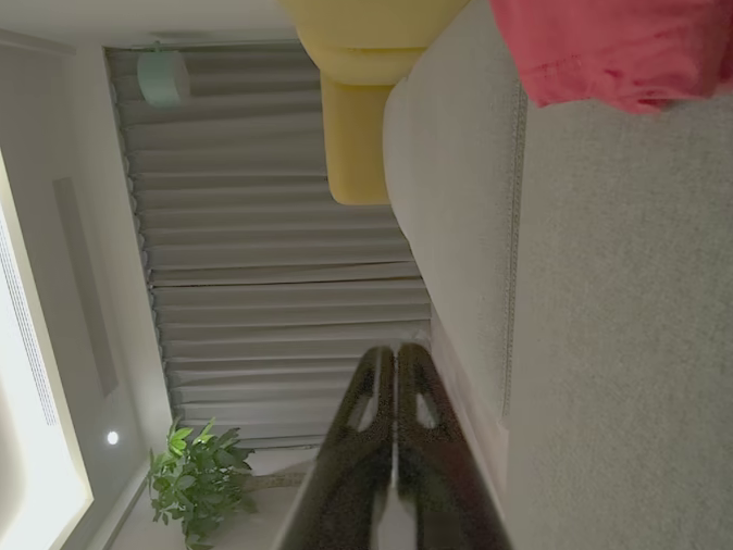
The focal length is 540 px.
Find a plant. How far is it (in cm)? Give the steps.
Pixel: (198, 474)
Edges: (152, 496), (245, 480)
Span in the image = sqrt((245 - 152)**2 + (496 - 480)**2) = 94 px
Real span ~ 58.2 cm
Depth = focal length * real span / span in the image = 540 * 58.2 / 94 = 334.3 cm
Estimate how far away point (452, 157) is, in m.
0.709
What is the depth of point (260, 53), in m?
3.448
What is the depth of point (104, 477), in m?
3.628
